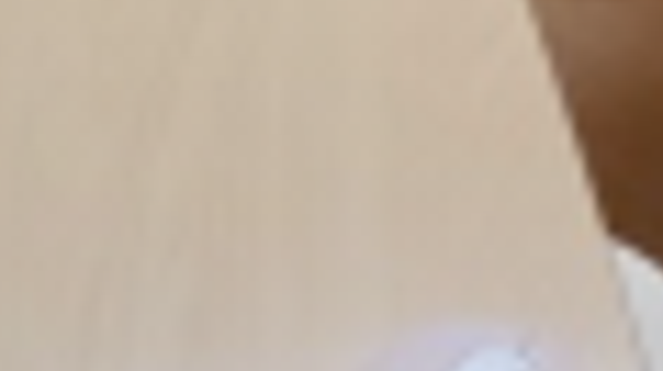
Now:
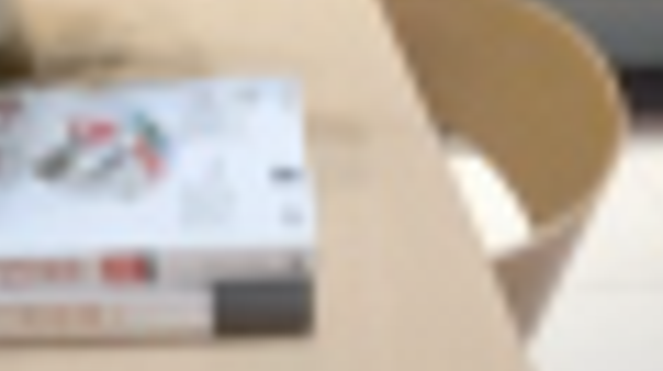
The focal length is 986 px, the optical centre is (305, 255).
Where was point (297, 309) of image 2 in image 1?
out of view
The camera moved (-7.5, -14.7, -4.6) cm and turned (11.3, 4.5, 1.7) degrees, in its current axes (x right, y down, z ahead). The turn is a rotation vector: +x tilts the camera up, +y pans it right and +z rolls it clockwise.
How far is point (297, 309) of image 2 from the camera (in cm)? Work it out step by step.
In image 1: out of view, so can't triangulate
Estimated depth ≈ 52.6 cm
